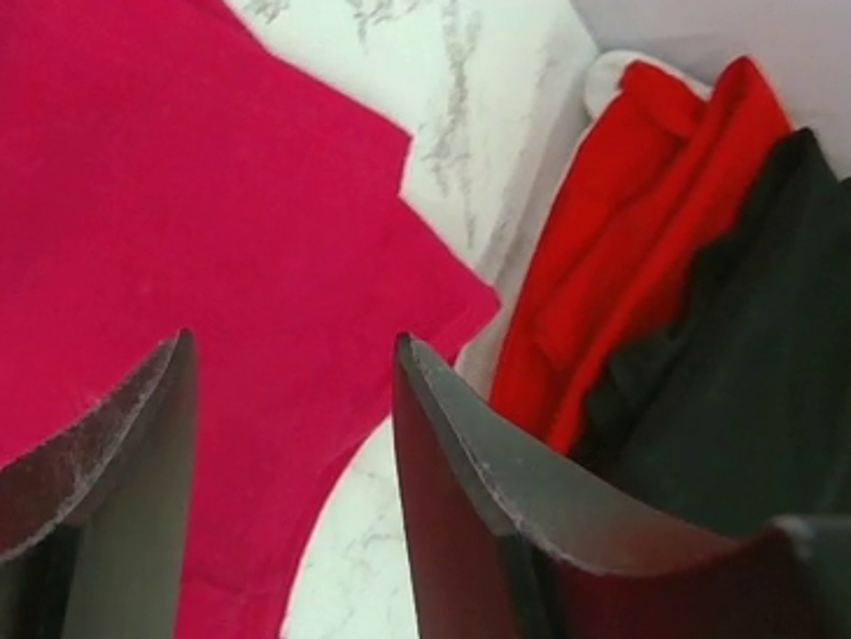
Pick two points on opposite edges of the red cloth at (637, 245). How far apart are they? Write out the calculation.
Real span ≈ 5.9 cm
Endpoints: (558, 196), (685, 275)
Apparent span = √((685 - 558)² + (275 - 196)²) = 150 px
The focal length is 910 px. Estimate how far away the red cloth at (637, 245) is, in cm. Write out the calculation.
Depth = focal length × real span / apparent span = 910 × 5.9 / 150 = 35.8 cm
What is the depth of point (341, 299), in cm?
34.4
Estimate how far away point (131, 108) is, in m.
0.286
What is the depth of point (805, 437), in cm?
35.0
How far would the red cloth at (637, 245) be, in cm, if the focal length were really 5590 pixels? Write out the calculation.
Depth = focal length × real span / apparent span = 5590 × 5.9 / 150 = 219.9 cm
